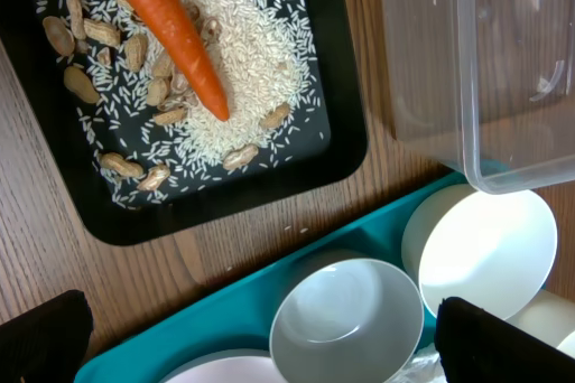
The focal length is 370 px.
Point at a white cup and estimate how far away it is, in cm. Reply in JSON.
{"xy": [479, 249], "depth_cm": 32.1}
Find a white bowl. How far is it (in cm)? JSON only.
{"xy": [346, 328], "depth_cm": 31.9}
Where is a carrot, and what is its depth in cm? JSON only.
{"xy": [172, 18], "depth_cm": 20.3}
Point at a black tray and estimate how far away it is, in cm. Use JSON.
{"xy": [118, 225], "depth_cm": 24.3}
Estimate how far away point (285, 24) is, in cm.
24.5
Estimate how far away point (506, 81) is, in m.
0.29
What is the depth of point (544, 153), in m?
0.23
